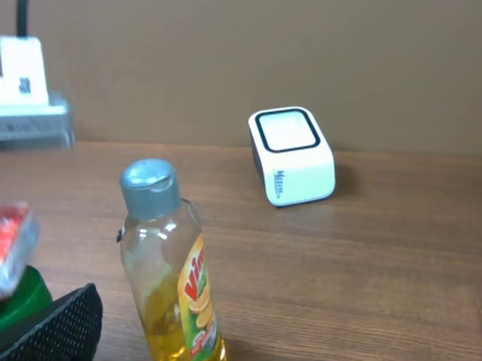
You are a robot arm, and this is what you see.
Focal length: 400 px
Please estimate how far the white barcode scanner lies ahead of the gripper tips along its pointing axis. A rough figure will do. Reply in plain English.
Roughly 15 inches.
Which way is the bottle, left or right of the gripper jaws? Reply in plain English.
Going by the photo, left.
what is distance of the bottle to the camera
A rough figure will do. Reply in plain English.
The depth is 9 inches.
